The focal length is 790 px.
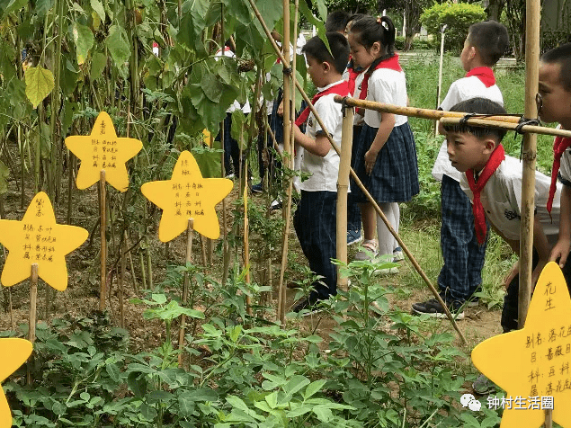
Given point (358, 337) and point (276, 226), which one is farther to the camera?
point (276, 226)

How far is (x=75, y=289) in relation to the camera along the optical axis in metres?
2.86

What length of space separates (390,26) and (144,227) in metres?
1.57

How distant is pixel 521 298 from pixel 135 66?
142 cm

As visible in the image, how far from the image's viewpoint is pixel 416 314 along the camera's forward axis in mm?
3021

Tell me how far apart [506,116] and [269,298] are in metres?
1.03

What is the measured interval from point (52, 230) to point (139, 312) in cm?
98

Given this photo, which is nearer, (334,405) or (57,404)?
(334,405)

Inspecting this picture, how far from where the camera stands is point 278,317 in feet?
7.23

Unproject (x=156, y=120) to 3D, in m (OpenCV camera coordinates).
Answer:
(-0.39, -0.28, 2.41)

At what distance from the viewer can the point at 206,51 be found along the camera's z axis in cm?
222

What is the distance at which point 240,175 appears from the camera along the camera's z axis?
225 centimetres

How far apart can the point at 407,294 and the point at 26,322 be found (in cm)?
131

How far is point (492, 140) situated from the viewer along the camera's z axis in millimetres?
2129

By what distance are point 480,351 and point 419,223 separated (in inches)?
124

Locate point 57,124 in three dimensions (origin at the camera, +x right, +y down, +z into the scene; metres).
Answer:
(-0.96, -0.38, 3.32)

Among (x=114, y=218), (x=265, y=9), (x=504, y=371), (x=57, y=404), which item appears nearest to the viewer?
(x=504, y=371)

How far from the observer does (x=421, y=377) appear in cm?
176

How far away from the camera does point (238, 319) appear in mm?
2006

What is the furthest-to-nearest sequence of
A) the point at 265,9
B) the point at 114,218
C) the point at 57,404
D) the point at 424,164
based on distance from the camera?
1. the point at 424,164
2. the point at 114,218
3. the point at 265,9
4. the point at 57,404

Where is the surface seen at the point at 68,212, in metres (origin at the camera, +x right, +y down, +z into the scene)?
(-0.76, 0.00, 2.78)

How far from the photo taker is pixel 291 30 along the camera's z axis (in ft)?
7.36

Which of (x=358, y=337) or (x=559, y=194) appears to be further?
(x=559, y=194)
